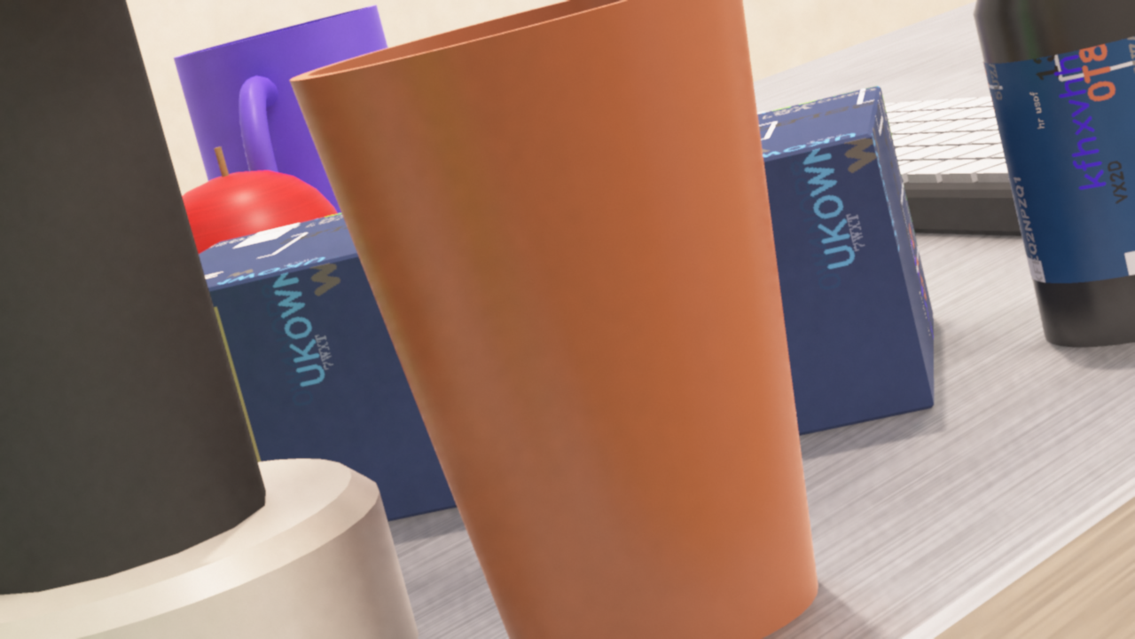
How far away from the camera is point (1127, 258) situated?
50.0 cm

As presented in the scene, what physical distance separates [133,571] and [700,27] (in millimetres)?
128

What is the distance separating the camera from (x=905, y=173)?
726 mm

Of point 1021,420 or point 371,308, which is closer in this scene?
point 1021,420

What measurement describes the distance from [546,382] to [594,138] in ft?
0.128

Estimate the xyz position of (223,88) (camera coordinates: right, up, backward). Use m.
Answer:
(-0.129, 0.087, -0.861)

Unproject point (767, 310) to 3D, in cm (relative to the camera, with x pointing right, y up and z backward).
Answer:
(3.2, 0.2, -37.1)

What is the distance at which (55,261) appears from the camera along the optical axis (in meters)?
0.370

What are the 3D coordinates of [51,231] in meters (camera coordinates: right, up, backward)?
(-0.083, 0.014, -0.369)

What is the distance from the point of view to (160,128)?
15.50 inches

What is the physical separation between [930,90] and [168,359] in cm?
76.1

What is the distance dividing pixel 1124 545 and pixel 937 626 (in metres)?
0.056

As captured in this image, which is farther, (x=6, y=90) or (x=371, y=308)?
(x=371, y=308)

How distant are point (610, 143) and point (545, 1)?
10.386 ft

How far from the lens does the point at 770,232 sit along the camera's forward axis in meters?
0.376

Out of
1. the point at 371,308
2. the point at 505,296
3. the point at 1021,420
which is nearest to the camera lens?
the point at 505,296

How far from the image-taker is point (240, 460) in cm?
39.4

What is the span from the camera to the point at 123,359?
1.230 feet

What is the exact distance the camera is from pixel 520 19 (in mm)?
412

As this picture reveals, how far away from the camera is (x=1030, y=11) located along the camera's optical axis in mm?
495

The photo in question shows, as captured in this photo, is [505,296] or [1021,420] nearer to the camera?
[505,296]

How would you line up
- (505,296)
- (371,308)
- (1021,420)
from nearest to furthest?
1. (505,296)
2. (1021,420)
3. (371,308)

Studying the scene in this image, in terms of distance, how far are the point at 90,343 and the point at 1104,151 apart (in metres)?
0.233
